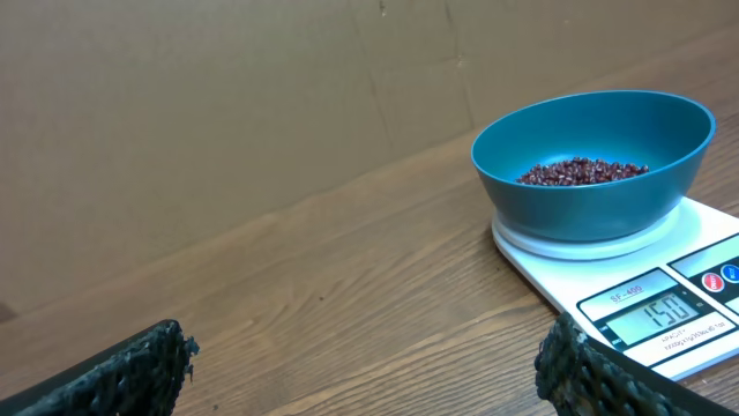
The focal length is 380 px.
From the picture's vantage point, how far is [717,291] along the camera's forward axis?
9.45 inches

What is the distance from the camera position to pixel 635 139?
330 millimetres

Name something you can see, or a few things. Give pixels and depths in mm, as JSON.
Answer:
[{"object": "bowl", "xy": [601, 202], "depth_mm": 243}, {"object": "scale", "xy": [554, 272], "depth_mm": 291}]

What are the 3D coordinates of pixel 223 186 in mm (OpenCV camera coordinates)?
(-230, -35, 582)

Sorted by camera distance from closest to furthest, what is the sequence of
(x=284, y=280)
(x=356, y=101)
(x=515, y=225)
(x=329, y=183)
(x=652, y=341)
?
(x=652, y=341) < (x=515, y=225) < (x=284, y=280) < (x=356, y=101) < (x=329, y=183)

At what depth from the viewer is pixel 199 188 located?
0.574 meters

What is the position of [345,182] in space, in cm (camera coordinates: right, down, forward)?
(-4.3, -4.5, 62.4)

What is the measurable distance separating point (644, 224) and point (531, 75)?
451 mm

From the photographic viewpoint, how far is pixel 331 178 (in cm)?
62.1

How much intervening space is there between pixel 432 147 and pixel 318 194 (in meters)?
0.205

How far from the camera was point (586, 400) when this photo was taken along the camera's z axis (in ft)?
0.265

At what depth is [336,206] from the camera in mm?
556

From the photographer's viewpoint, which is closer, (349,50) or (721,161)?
(721,161)

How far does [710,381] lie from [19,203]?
0.760 m

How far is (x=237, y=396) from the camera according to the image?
31.3cm

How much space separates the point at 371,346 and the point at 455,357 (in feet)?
0.237

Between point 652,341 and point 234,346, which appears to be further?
point 234,346

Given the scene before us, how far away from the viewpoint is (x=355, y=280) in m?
0.396
